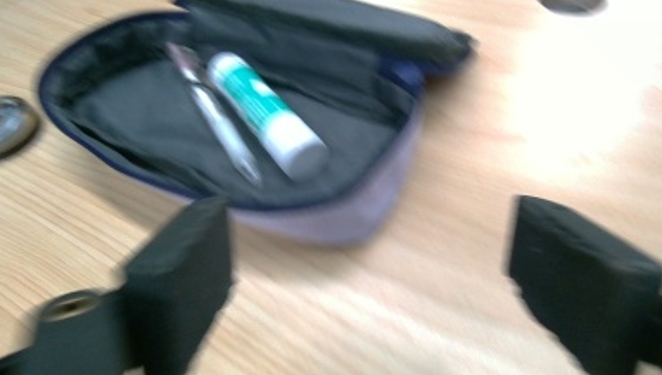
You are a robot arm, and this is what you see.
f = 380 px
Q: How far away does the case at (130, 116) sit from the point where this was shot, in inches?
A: I'd estimate 9.3 inches.
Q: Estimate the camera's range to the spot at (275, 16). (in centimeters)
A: 23.0 centimeters, roughly.
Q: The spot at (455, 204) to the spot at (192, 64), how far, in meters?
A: Around 0.204 meters, point to point.
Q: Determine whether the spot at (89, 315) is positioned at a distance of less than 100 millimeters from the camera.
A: Yep
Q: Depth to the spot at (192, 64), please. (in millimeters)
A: Its depth is about 271 millimeters.
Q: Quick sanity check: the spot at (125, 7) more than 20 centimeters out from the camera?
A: Yep
